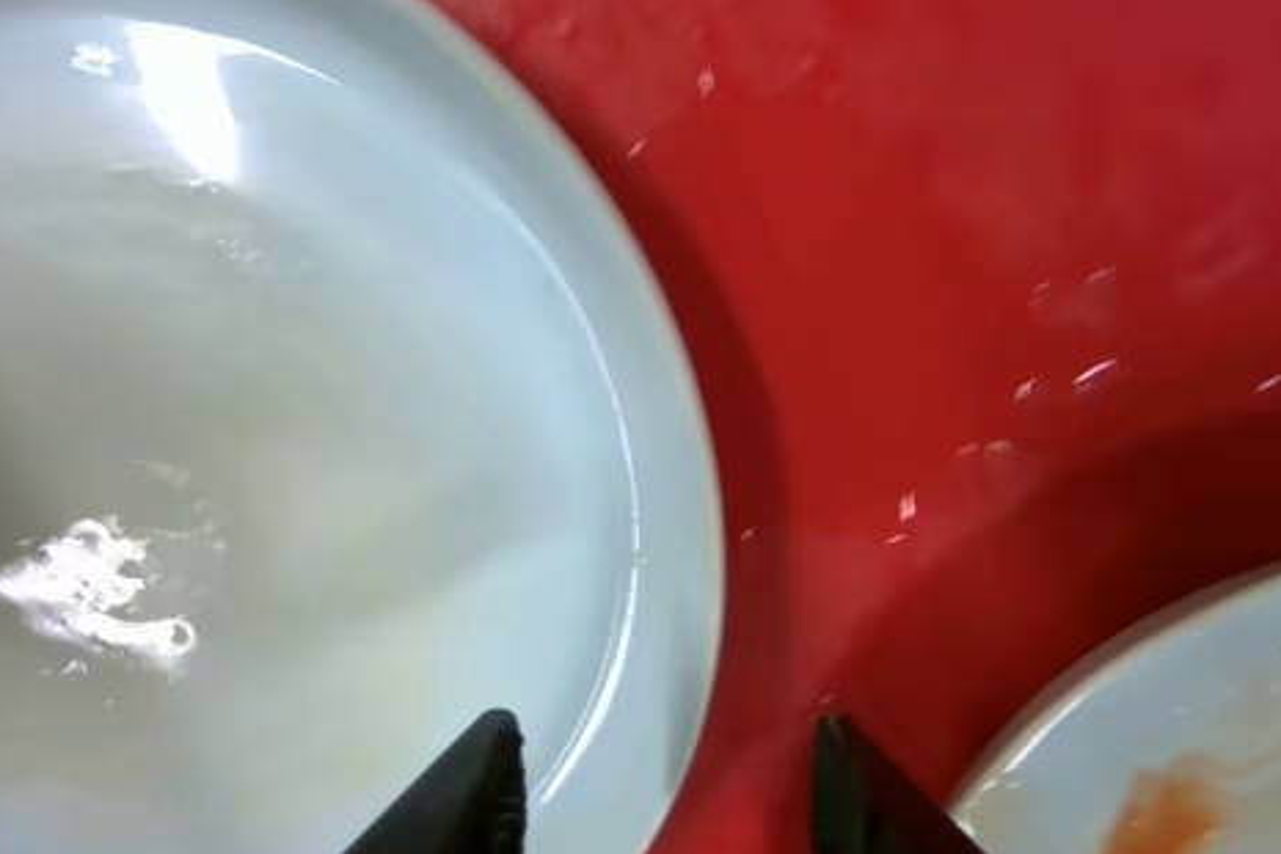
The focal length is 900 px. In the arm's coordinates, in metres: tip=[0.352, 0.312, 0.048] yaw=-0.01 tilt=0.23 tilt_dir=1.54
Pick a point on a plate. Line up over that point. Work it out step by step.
Plate: at (230, 318)
Where the gripper would land: (666, 588)
Gap right in the picture ~ -0.066 m
Gap up in the picture ~ 0.042 m
Picture right, in the arm's axes = (cos(yaw), sin(yaw)) = (cos(-0.01), sin(-0.01)) = (1.000, -0.010)
Picture up, in the arm's axes = (-sin(yaw), cos(yaw)) = (0.010, 1.000)
Move = gap right * picture right + gap up * picture up = -0.066 * (1.000, -0.010) + 0.042 * (0.010, 1.000) = (-0.066, 0.043) m
New position = tip + move = (0.352, 0.312) + (-0.066, 0.043) = (0.286, 0.355) m
Distance to move = sqrt((-0.066)**2 + 0.043**2) = 0.079 m
Already lined up (within 0.02 m)? 0.079 >= 0.02, so no
